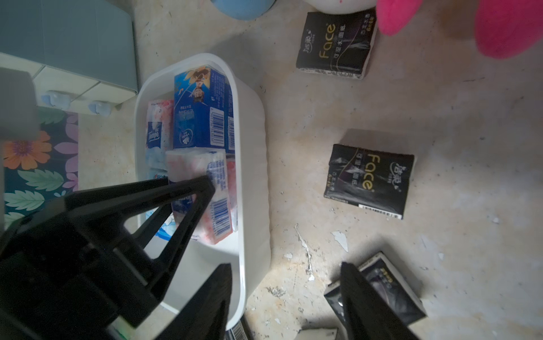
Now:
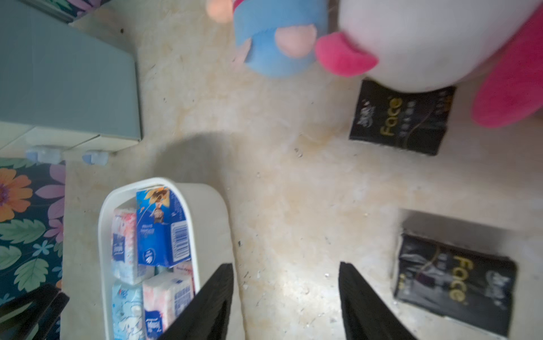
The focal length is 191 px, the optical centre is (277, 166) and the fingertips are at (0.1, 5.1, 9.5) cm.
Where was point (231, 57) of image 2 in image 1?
[209, 7]
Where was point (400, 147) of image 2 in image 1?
[334, 67]
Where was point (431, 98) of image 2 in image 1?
[358, 21]
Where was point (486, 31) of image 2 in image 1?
out of view
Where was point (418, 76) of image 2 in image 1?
out of view
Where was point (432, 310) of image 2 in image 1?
[350, 202]
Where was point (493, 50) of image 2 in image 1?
out of view
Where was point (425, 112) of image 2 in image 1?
[353, 34]
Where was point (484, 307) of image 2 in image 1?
[386, 191]
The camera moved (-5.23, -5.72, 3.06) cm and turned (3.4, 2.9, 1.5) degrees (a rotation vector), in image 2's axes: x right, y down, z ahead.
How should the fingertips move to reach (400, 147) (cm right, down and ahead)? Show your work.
Match in image 1: (334, 67)
Lens distortion: small
Corrected for the turn = (334, 67) rotated by (-3.4, -2.9, -1.5) degrees = (320, 81)
Shift in x = 320 - 400 = -80 px
Pixels from centre = 320 - 277 = 43 px
Depth = (focal length · move right - pixels from centre · move ahead) / shift = (191 · (-5.23) - 43 · 3.06) / (-80) = (-998.93 - 131.58) / (-80) = -1130.51 / (-80) = 14.1 cm
Right of the camera = (x - centre x) · depth / focal length = (400 - 277) · 14.1 / 191 = 9.1 cm
Down from the camera = (y - centre y) · depth / focal length = (147 - 166) · 14.1 / 191 = -1.4 cm
From the fingertips = (right, down, depth) - fingertips = (9.1, -1.4, 14.1) - (0.1, 5.1, 9.5) = (9.0, -6.5, 4.6) cm
Would closing now pinch that exact spot? no
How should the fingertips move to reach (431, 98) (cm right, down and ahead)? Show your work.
Match in image 1: (358, 21)
Lens distortion: small
Corrected for the turn = (358, 21) rotated by (-3.4, -2.9, -1.5) degrees = (340, 39)
Shift in x = 340 - 431 = -91 px
Pixels from centre = 340 - 277 = 63 px
Depth = (focal length · move right - pixels from centre · move ahead) / shift = (191 · (-5.23) - 63 · 3.06) / (-91) = (-998.93 - 192.78) / (-91) = -1191.71 / (-91) = 13.1 cm
Right of the camera ≈ 10.6 cm
Down from the camera ≈ -4.4 cm
From the fingertips = (right, down, depth) - fingertips = (10.6, -4.4, 13.1) - (0.1, 5.1, 9.5) = (10.5, -9.5, 3.6) cm
Would closing now pinch that exact spot? no
